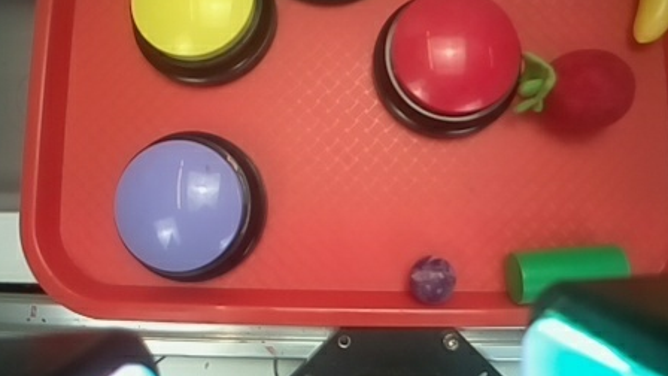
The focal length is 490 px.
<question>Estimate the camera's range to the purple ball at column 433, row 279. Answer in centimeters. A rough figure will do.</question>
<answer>27</answer>
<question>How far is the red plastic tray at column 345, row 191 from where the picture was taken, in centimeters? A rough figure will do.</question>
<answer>29</answer>
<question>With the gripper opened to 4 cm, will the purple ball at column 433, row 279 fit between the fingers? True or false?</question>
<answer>True</answer>
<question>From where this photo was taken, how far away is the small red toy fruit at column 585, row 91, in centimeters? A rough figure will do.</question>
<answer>26</answer>
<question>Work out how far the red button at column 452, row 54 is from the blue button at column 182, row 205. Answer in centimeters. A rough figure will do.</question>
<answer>16</answer>
